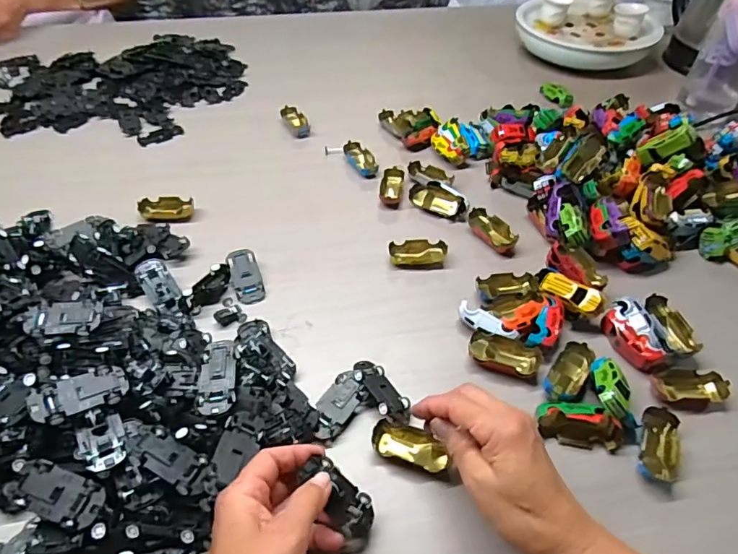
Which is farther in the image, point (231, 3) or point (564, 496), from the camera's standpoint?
point (231, 3)

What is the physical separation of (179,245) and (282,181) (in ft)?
0.58

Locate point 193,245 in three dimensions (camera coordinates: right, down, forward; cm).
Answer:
(-19.7, -3.6, 55.2)

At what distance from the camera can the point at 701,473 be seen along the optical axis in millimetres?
425

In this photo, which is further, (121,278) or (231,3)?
(231,3)

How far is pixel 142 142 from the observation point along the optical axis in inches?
27.94

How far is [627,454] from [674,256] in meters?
0.27

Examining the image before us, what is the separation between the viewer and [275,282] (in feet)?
1.74

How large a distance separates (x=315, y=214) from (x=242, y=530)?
0.39 metres

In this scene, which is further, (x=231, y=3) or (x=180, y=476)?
(x=231, y=3)

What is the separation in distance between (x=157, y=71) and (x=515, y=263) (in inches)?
25.92

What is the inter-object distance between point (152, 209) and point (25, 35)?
630mm

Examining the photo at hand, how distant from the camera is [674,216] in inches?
22.31

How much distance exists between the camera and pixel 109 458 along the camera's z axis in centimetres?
35.5

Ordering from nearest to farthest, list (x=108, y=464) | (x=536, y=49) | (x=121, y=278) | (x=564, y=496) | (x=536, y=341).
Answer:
1. (x=564, y=496)
2. (x=108, y=464)
3. (x=536, y=341)
4. (x=121, y=278)
5. (x=536, y=49)

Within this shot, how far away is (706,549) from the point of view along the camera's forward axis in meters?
0.41

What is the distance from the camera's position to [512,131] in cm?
66.5

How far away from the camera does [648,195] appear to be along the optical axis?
1.938 feet

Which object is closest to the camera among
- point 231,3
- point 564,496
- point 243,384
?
point 564,496

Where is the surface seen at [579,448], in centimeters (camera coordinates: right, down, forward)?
(17.8, 14.5, 41.9)

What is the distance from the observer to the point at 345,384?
43.5 cm

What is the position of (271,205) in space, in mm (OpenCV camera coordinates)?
(-123, -90, 622)

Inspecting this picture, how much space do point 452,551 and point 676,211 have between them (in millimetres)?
455
